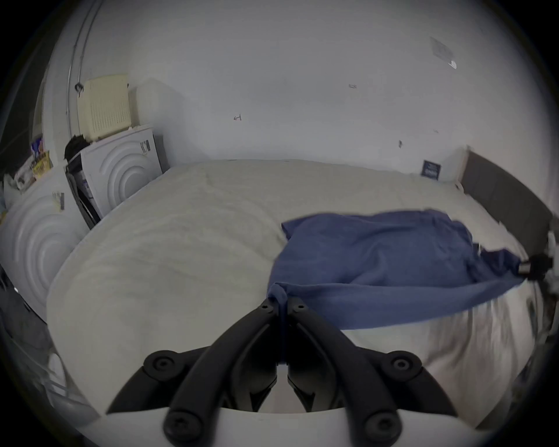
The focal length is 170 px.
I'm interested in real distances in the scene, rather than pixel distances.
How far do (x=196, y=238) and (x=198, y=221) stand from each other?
0.07 metres

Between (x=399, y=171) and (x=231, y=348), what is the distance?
1178 mm

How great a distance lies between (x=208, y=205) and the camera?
46.2 cm

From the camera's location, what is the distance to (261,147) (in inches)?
36.10

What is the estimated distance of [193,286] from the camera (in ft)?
0.83

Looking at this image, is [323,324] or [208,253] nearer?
[323,324]

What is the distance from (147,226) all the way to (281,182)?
1.534ft

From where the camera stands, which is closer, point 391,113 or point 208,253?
point 208,253

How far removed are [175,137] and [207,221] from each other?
97.1 cm

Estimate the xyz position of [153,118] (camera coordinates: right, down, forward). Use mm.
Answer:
(-942, -790, 831)

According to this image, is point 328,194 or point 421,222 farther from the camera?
point 328,194

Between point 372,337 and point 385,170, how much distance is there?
1.00 metres

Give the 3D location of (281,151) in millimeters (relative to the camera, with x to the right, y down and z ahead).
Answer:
(13, -425, 916)

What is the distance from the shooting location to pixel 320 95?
695 millimetres

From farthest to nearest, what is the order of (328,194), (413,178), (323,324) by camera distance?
(413,178), (328,194), (323,324)

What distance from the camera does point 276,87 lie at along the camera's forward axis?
69.7cm

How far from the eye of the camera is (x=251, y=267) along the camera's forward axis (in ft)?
0.95

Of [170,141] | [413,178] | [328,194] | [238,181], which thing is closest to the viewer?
[328,194]

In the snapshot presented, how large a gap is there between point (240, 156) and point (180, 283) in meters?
0.89

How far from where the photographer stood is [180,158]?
3.346 ft

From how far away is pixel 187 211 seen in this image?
438mm

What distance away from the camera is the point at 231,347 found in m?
0.06

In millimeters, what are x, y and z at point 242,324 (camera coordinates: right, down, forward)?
(-19, 51, 73)
